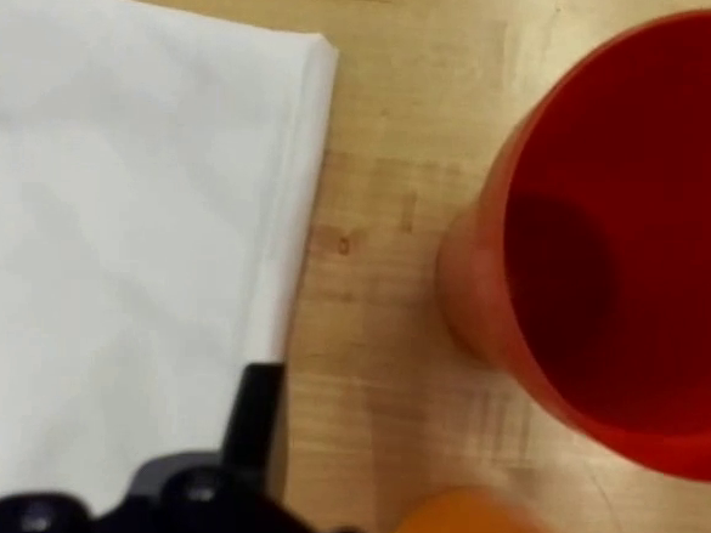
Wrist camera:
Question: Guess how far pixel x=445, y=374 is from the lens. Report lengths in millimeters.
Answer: 312

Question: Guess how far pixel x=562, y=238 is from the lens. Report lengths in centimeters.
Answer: 30

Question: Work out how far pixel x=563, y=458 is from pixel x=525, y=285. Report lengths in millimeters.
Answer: 64

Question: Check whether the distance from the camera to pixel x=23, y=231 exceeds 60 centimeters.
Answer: no

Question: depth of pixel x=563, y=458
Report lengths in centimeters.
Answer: 31

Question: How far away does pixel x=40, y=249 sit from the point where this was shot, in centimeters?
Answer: 30

